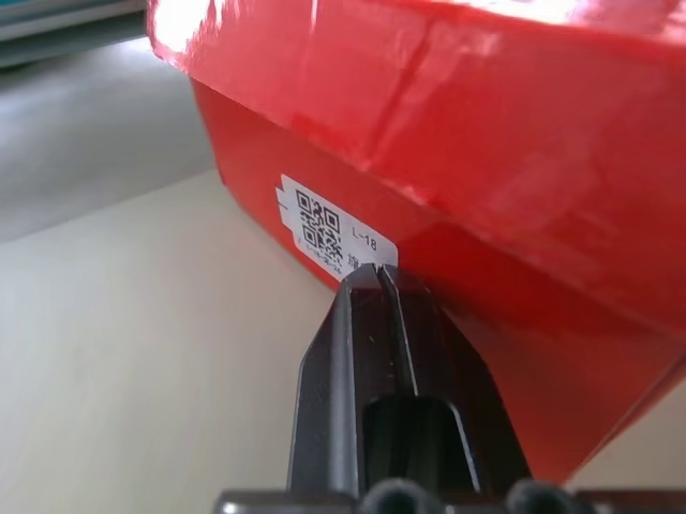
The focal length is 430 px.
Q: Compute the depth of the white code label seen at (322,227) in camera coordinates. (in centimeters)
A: Around 11.6 cm.
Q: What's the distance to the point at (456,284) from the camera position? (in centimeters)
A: Its depth is about 8.3 cm.
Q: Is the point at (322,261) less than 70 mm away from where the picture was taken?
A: No.
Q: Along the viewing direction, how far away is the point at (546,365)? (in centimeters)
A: About 7.7 cm from the camera.
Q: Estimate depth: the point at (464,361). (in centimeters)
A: Its depth is about 6.7 cm.
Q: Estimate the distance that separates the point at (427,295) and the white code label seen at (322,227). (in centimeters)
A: I get 4.8 cm.
